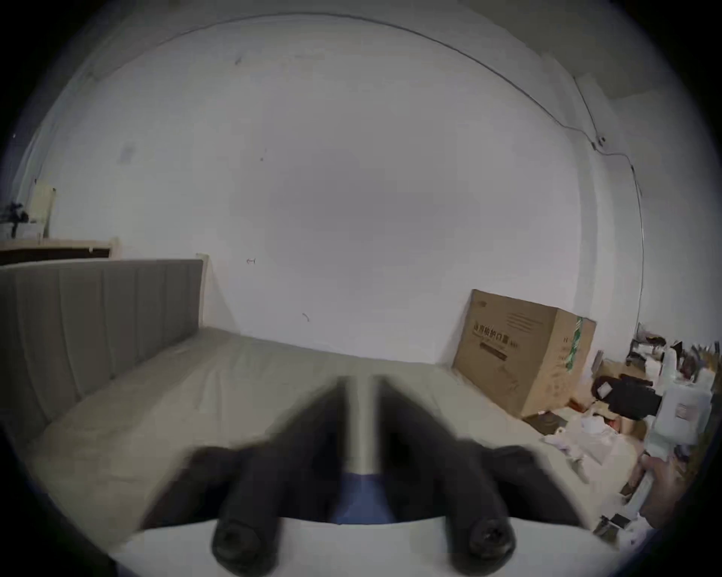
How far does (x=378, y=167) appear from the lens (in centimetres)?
102.0

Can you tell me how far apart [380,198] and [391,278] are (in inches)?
16.76

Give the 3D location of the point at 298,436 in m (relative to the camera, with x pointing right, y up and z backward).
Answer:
(-0.022, -0.052, -0.062)

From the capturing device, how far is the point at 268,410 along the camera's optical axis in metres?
0.527

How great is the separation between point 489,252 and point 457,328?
0.512 metres

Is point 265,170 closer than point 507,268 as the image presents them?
Yes

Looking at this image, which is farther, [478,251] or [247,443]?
[478,251]

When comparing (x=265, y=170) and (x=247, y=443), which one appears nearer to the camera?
(x=247, y=443)

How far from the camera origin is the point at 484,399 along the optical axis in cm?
79.9

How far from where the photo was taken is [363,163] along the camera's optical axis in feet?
3.302

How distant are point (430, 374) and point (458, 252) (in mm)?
701

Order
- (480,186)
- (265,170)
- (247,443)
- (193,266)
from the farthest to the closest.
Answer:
(480,186)
(265,170)
(193,266)
(247,443)

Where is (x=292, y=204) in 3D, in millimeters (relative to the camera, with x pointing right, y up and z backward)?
(-346, 430, -991)

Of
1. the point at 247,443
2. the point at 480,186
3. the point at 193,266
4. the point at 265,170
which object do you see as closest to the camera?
the point at 247,443

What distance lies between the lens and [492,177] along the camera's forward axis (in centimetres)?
109.7

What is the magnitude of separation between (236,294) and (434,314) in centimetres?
109.2

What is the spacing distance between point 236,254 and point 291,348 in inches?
22.32

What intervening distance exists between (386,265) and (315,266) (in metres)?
0.363

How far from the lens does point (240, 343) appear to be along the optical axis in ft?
2.965

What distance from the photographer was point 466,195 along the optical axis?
1.098m

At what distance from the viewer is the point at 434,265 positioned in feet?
3.719

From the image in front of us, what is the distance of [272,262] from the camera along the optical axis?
1.013m

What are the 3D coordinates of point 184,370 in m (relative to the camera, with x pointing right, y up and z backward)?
(-0.614, -0.284, -0.542)
